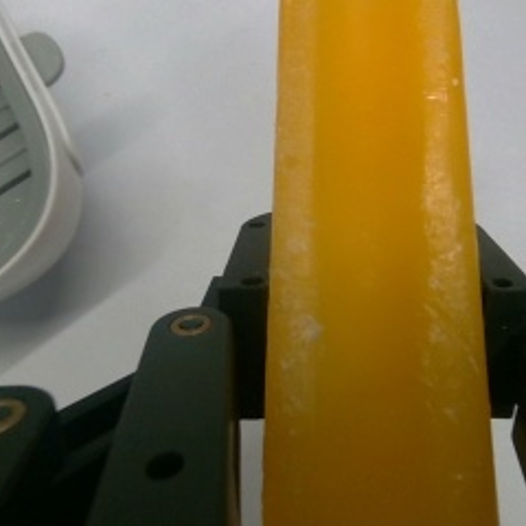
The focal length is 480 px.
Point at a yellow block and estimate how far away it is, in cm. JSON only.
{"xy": [380, 461], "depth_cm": 6.9}
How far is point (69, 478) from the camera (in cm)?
6.2
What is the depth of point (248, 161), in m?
0.21
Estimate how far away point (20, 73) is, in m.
0.14
